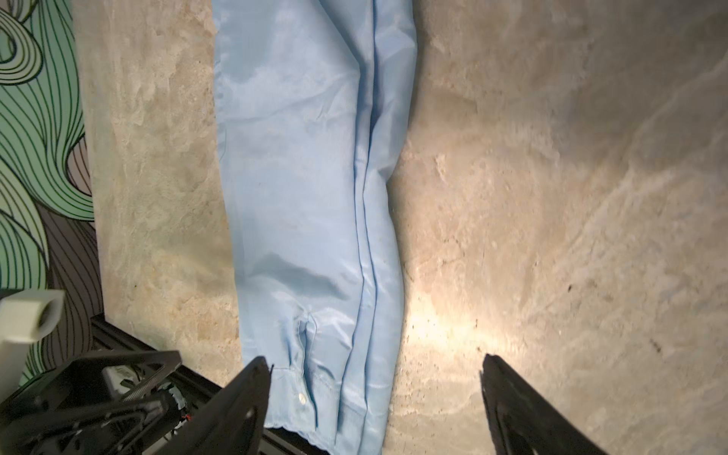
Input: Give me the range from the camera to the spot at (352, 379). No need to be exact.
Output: Around 0.25 metres.
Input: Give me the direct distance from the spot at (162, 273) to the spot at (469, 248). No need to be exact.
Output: Around 0.48 metres.
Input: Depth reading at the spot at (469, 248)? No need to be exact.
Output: Around 0.22 metres.
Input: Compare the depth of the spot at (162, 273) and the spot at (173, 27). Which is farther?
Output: The spot at (162, 273).
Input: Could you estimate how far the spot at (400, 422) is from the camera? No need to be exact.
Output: Around 0.27 metres.
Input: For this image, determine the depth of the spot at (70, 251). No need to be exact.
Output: Around 0.51 metres.
